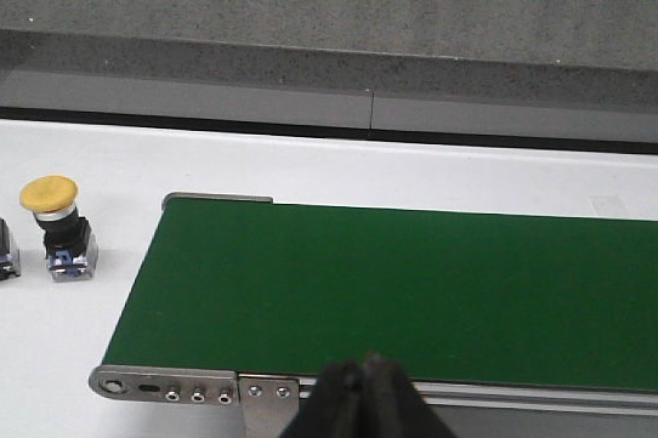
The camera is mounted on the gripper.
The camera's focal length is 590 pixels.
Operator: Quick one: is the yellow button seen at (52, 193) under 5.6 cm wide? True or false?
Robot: true
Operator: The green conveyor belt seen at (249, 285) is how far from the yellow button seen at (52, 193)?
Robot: 16.4 cm
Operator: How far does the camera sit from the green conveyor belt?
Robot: 37.7 cm
